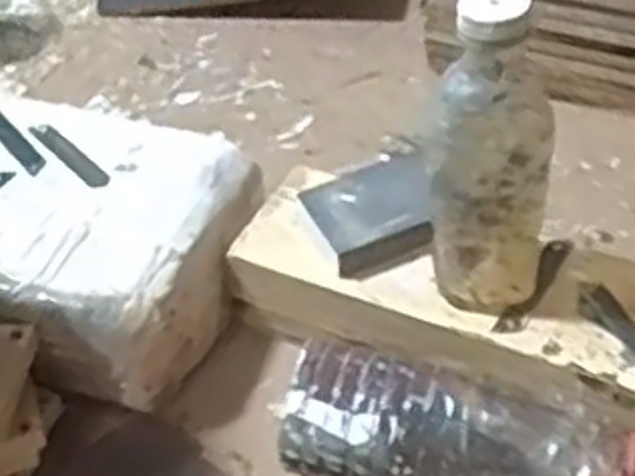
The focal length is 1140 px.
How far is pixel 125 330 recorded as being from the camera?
2.409 feet

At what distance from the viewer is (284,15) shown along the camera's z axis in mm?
1126

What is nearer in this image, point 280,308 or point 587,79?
point 280,308

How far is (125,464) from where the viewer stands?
0.75 m

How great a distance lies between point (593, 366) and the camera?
0.71 meters

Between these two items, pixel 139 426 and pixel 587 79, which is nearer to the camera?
pixel 139 426

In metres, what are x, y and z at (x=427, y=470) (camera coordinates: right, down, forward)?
(0.065, 0.138, 0.674)

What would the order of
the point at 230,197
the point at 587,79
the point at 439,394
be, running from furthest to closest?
the point at 587,79, the point at 230,197, the point at 439,394

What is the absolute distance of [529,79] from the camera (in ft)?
2.13

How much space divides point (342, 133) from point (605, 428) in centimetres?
40.2

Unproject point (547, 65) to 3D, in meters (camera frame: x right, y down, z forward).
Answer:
(0.192, -0.144, 0.957)

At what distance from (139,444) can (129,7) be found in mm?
522

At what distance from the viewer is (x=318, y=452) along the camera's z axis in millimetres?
699

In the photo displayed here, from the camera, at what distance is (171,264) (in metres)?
0.77

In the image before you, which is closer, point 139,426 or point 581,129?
point 139,426

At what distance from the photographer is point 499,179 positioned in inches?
26.23

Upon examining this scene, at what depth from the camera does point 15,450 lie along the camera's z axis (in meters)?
0.70

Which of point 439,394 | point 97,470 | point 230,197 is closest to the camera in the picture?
point 439,394

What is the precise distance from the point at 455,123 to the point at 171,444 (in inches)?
11.46

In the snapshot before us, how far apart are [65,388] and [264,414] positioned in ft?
0.45

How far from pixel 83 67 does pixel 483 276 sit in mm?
525

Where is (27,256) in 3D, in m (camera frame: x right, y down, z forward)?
(-0.195, 0.012, 0.766)

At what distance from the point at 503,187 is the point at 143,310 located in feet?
0.79
